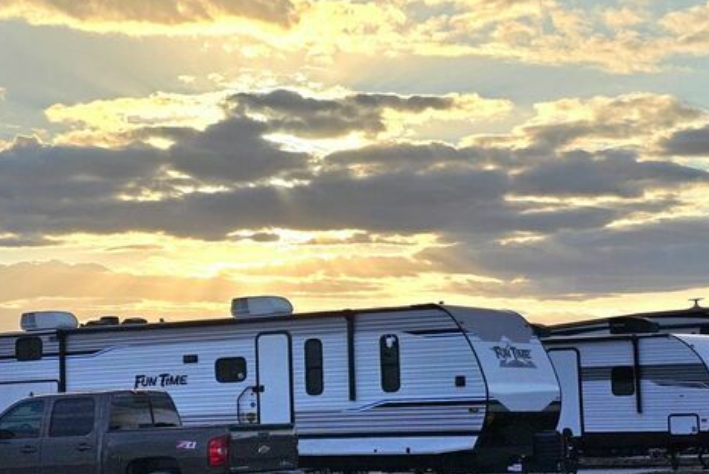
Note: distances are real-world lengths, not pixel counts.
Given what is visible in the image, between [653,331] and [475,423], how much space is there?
8.96 m

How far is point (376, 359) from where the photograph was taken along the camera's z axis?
24851 millimetres

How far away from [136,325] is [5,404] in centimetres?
304

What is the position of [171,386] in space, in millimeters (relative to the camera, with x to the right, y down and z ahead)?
(-3123, 2551, 27002)

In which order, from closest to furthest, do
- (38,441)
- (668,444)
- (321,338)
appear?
(38,441), (321,338), (668,444)

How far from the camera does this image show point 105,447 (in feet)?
68.2

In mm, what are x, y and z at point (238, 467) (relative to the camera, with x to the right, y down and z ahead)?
(-1481, 2931, 20209)

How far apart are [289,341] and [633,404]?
26.0ft

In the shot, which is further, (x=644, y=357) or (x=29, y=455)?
(x=644, y=357)

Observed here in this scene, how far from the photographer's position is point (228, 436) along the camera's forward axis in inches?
794

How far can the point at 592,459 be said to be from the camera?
34.7 metres

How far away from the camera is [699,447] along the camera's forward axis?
98.6 ft

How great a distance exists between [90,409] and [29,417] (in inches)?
40.8

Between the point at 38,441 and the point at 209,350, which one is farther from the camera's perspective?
the point at 209,350

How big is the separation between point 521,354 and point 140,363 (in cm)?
669

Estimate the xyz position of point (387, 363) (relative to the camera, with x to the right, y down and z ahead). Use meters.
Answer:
(0.51, 1.98, 24.73)

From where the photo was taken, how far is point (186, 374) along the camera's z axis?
26867 millimetres

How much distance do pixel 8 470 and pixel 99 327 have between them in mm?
6718

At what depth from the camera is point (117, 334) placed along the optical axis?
2777 cm

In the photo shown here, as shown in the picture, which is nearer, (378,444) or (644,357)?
(378,444)

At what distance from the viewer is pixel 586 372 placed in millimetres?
30746

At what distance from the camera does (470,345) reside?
2402cm

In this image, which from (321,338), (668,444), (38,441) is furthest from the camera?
(668,444)
